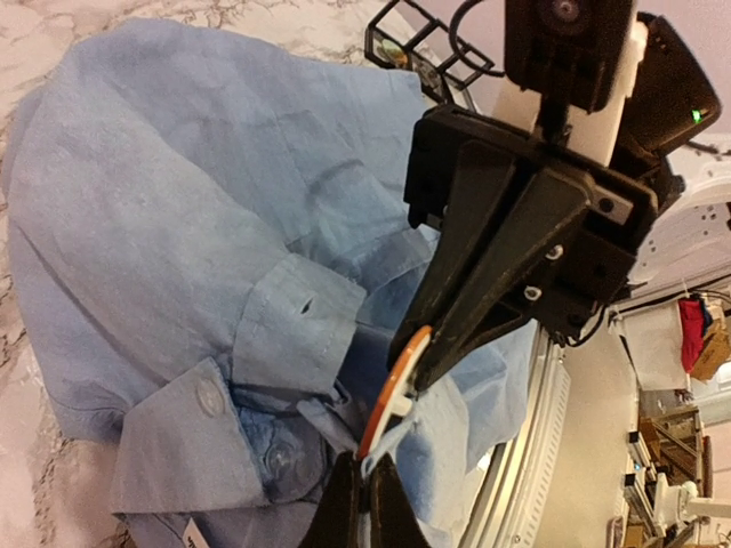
**Question:** Tell me how far it is between the spot at (403, 31) and the spot at (237, 427). Report lengths in centimetres. Reply in plain English.
**Answer:** The spot at (403, 31) and the spot at (237, 427) are 59.9 centimetres apart.

**Question:** Do you think the spot at (221, 223) or the spot at (185, 468) is closer to the camera? Reply in plain English.
**Answer:** Of the spot at (221, 223) and the spot at (185, 468), the shallower in depth is the spot at (185, 468).

**Question:** How far back is the spot at (237, 427) relative to the spot at (514, 256), as seen by the camera in centimetres? Reply in plain English.
**Answer:** The spot at (237, 427) is farther from the camera than the spot at (514, 256) by 3.5 centimetres.

**Question:** Which is the closer of the two, the spot at (121, 351) or the spot at (403, 31)? Reply in plain English.
**Answer:** Weighing the spot at (121, 351) against the spot at (403, 31) for camera distance, the nearer is the spot at (121, 351).

**Question:** Does the spot at (63, 341) lie beyond 10 centimetres of the camera? Answer yes or no.
**Answer:** yes

**Question:** I'd like to know the distance between the spot at (63, 341) and the spot at (121, 351). Report lengths in centimetres. Reply in plain English.
**Answer:** A straight line from the spot at (63, 341) to the spot at (121, 351) would be 3.3 centimetres long.

